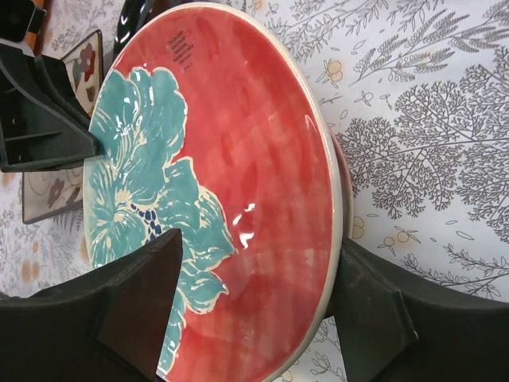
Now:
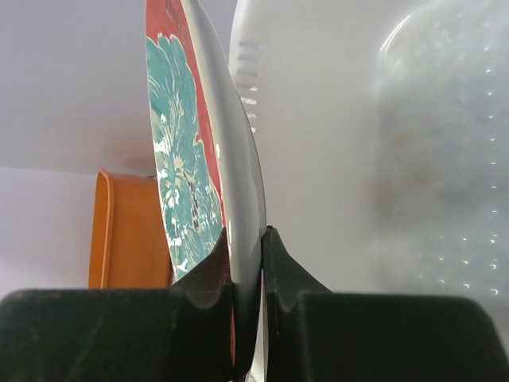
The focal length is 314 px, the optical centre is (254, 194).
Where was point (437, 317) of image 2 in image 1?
on the gripper
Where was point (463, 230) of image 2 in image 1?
out of view
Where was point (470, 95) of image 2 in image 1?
out of view
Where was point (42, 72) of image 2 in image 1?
out of view
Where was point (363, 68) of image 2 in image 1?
out of view
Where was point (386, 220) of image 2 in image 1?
out of view
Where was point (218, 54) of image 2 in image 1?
moved
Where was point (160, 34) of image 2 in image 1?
moved
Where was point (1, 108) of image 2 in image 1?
out of view
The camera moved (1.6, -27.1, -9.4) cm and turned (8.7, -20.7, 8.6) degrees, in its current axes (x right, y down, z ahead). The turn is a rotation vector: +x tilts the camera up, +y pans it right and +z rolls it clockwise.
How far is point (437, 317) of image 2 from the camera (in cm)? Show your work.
Match in image 1: it moves with the camera, so can't triangulate
Depth by eye ≈ 3.2 cm
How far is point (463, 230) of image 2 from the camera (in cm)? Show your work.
Match in image 1: out of view, so can't triangulate
Depth by eye ≈ 23.8 cm
